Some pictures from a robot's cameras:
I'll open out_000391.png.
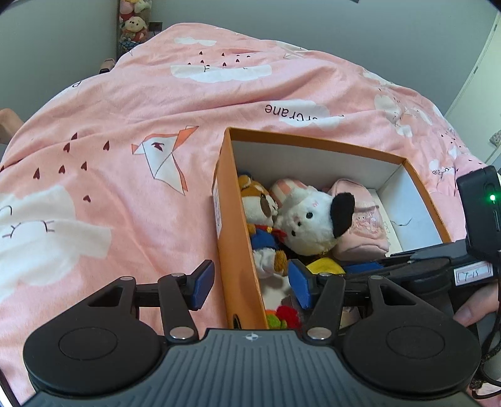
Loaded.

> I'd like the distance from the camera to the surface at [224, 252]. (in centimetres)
20.3 cm
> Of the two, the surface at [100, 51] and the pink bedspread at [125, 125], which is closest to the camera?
The pink bedspread at [125, 125]
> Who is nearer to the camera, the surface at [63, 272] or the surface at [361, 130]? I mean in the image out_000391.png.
The surface at [63, 272]
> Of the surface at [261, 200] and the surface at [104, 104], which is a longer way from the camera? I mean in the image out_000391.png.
The surface at [104, 104]
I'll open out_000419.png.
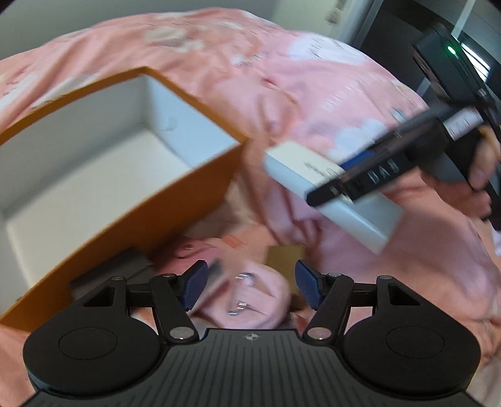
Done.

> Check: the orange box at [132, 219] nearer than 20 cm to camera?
Yes
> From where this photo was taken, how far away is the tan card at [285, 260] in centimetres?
23.6 cm
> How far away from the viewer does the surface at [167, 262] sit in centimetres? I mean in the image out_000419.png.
20.6 cm
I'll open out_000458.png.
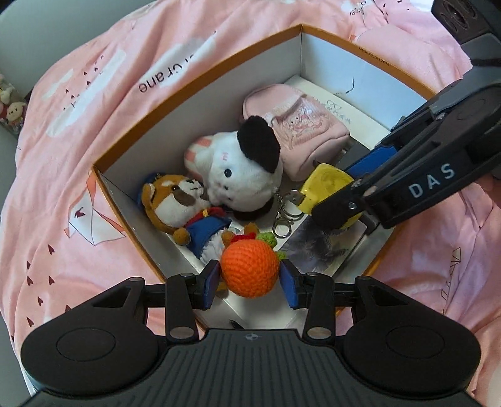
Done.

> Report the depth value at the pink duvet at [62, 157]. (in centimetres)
24.7 cm
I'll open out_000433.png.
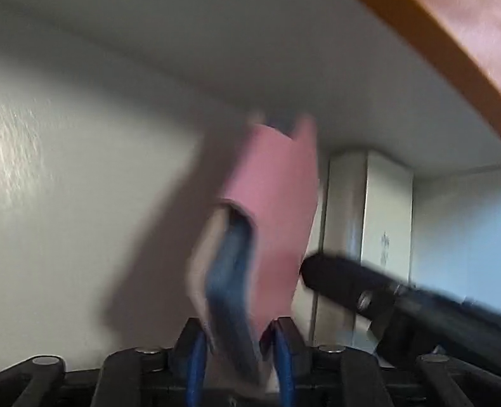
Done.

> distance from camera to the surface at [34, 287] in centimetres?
14.3 cm
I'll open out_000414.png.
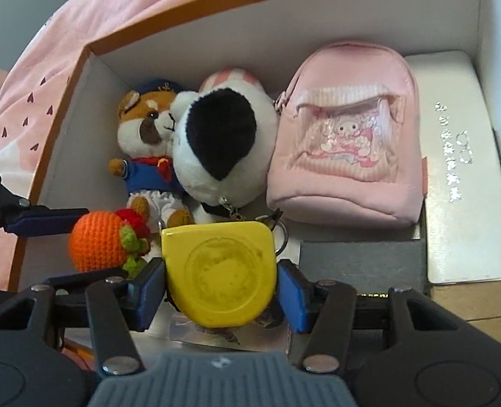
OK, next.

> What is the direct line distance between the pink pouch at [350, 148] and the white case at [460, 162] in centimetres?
6.8 cm
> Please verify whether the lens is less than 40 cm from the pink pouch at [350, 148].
Yes
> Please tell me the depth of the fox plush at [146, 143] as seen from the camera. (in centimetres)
22.2 cm
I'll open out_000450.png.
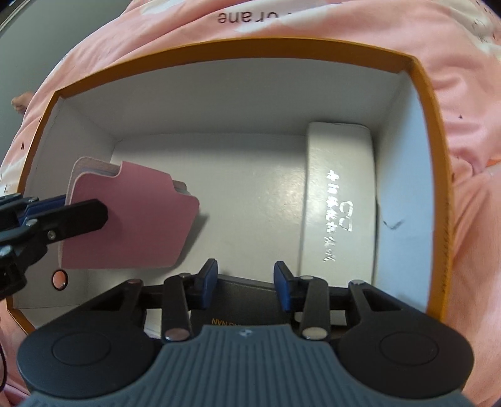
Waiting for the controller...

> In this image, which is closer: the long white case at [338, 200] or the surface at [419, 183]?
The surface at [419, 183]
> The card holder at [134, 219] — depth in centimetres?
15.2 cm
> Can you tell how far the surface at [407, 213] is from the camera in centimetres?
12.1 cm
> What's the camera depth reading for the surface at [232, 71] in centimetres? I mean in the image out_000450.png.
13.7 cm
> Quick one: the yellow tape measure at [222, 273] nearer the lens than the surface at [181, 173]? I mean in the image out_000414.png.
Yes
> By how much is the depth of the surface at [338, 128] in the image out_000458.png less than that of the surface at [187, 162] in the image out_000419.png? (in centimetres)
9.8 cm
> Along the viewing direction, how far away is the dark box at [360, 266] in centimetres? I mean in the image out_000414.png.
17.1 cm
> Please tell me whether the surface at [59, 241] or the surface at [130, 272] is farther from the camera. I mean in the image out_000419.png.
The surface at [59, 241]
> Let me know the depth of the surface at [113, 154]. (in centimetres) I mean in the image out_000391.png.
25.2 cm
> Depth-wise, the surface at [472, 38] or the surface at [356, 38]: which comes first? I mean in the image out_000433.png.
The surface at [356, 38]
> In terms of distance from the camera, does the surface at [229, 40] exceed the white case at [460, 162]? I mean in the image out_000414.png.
Yes
